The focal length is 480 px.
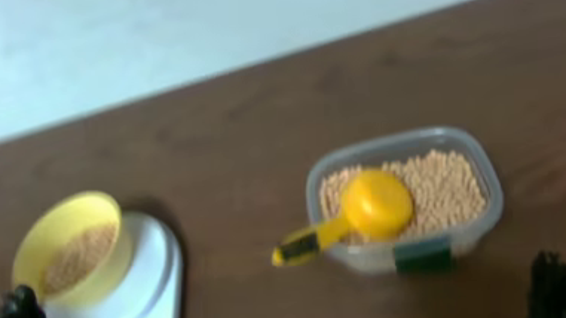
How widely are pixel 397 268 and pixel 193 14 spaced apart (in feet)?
1.438

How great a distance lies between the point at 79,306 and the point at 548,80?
55.7 cm

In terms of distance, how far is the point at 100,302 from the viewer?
0.469m

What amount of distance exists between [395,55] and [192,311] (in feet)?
1.371

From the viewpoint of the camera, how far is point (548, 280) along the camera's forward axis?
8.7cm

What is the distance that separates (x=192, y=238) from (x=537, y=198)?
35.6cm

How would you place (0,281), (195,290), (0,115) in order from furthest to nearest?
(0,115) → (0,281) → (195,290)

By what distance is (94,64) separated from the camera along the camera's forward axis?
0.707m

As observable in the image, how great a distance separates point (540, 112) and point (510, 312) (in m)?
0.235

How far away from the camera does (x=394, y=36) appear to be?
2.241ft

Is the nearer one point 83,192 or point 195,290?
point 195,290

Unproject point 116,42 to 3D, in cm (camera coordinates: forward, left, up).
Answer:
(68.3, 23.9, 16.8)

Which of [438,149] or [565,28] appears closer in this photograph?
[438,149]

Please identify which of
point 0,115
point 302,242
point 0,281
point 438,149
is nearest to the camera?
point 302,242

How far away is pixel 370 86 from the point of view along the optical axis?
2.051ft

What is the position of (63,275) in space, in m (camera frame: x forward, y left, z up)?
(0.487, 0.225, -0.119)

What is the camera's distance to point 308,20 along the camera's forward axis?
68.5 cm

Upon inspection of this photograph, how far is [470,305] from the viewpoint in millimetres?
411

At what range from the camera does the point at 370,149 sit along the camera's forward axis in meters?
0.460

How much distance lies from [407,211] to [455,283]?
0.253ft

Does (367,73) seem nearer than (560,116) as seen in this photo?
No

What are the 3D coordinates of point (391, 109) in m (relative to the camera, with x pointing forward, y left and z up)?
(0.590, -0.132, 0.061)

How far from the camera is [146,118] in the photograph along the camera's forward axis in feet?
2.355
